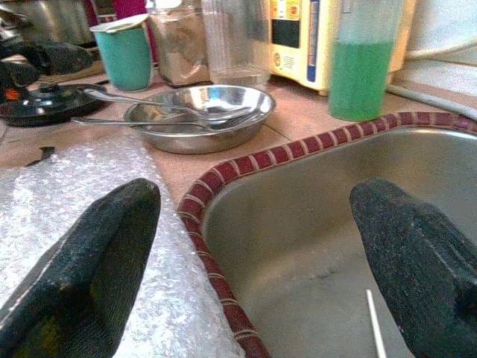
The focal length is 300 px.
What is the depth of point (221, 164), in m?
0.27
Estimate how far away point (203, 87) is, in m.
0.38
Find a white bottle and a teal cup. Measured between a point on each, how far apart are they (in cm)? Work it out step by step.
White bottle: at (237, 41), depth ≈ 41.6 cm
Teal cup: at (121, 39), depth ≈ 44.8 cm
Gap across the image ≈ 17.5 cm
Depth gap = 44.8 - 41.6 = 3.2 cm
Distance = √(gap across the image² + depth gap²) = √(17.5² + 3.2²) = 17.8 cm
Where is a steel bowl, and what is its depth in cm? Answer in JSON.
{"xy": [181, 138], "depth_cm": 26.8}
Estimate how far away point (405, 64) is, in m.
0.44
